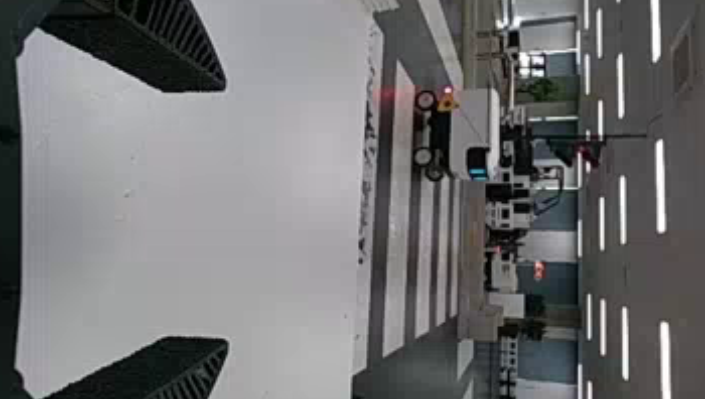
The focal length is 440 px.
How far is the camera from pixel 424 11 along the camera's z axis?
13.815ft

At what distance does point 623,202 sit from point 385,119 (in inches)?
251.40

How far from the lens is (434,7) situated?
4662 millimetres

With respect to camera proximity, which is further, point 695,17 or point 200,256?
point 695,17

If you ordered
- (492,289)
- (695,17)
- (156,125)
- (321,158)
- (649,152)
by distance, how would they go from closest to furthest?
1. (156,125)
2. (321,158)
3. (695,17)
4. (649,152)
5. (492,289)

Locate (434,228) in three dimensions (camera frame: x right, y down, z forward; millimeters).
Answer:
(875, 313, 4617)

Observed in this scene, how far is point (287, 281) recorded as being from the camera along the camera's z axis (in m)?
0.45

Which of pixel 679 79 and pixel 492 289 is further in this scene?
pixel 492 289

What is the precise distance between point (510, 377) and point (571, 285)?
128.53 inches

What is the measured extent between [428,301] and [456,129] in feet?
5.74

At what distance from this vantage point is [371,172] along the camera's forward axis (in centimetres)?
284.4

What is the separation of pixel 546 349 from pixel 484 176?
417.36 inches

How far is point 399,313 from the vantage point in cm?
343.7

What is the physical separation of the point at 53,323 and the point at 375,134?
9.050 feet

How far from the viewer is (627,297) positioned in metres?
7.10

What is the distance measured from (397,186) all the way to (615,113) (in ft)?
22.88

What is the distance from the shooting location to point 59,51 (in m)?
0.24

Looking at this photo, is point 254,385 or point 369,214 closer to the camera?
point 254,385

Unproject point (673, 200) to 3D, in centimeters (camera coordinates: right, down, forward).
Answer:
(391.5, 0.9, 500.4)

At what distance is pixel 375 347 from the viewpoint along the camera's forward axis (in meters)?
2.93

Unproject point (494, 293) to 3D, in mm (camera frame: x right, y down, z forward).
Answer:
(3408, 2248, 10192)

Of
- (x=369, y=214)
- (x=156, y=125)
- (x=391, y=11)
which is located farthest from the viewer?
(x=391, y=11)

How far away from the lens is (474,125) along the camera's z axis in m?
3.68
